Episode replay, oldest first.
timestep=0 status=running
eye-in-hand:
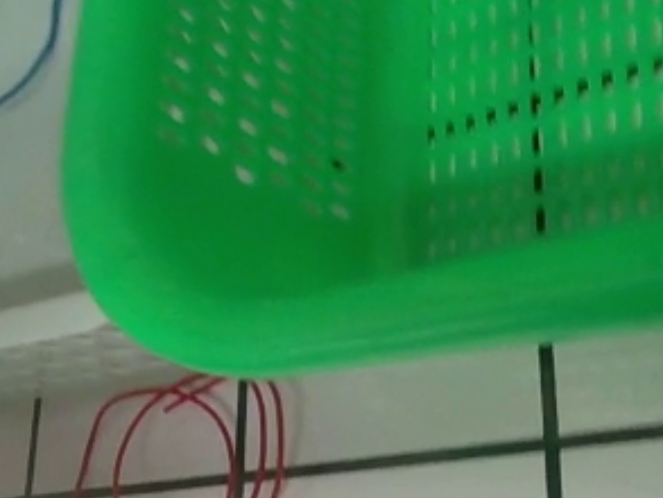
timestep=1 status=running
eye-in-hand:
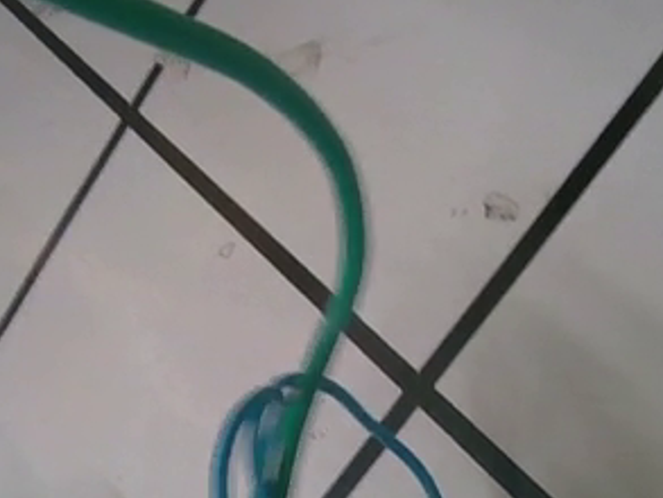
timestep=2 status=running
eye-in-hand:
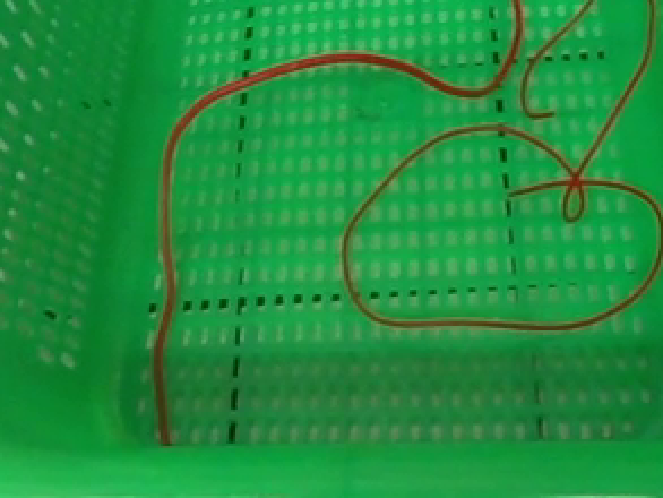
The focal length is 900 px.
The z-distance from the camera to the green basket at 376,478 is 18.0 cm.
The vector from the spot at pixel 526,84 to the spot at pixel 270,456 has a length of 21.2 cm.
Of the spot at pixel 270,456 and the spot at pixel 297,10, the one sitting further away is the spot at pixel 297,10.
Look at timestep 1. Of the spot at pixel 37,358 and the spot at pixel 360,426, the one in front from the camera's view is the spot at pixel 360,426.
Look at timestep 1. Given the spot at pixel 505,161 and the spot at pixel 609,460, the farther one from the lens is the spot at pixel 505,161.
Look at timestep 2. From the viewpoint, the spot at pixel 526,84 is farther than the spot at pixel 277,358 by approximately 4.8 cm.
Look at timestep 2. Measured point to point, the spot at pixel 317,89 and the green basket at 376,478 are 21.5 cm apart.
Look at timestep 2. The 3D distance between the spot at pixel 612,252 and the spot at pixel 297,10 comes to 17.0 cm.
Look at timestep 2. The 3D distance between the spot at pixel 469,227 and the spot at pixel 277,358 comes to 8.2 cm.
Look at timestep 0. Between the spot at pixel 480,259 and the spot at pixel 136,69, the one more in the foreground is the spot at pixel 480,259.
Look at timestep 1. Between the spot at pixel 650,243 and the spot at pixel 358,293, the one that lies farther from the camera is the spot at pixel 358,293.
